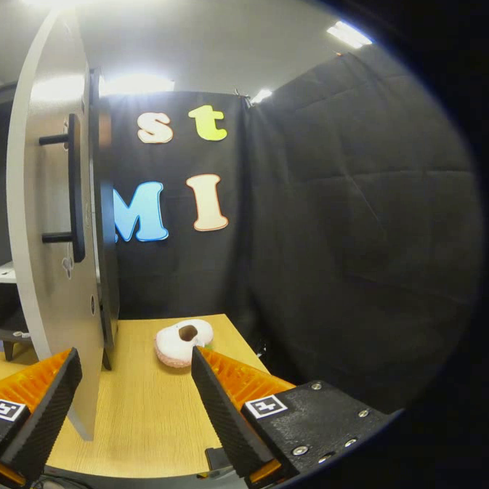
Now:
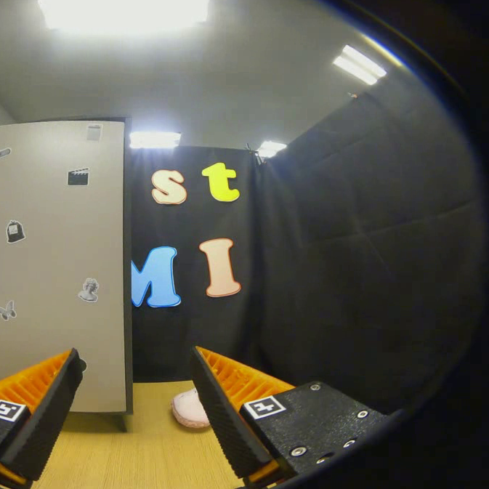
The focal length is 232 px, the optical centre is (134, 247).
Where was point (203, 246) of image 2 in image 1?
[189, 181]
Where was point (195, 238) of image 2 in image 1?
[182, 174]
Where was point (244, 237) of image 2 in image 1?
[232, 174]
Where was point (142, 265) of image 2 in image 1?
[130, 200]
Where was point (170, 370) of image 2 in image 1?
[158, 306]
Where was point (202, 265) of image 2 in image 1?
[189, 200]
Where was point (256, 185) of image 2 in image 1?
[244, 126]
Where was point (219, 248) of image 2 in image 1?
[206, 183]
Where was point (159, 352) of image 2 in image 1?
[147, 287]
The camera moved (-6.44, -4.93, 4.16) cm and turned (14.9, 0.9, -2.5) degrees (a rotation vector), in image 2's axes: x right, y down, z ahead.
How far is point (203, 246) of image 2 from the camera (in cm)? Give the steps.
Same point in image 1: (189, 181)
Lens distortion: too large to triangulate
Estimated depth ≈ 103.7 cm
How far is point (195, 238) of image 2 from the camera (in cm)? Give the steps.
Same point in image 1: (182, 174)
Lens distortion: too large to triangulate
Estimated depth ≈ 105.0 cm
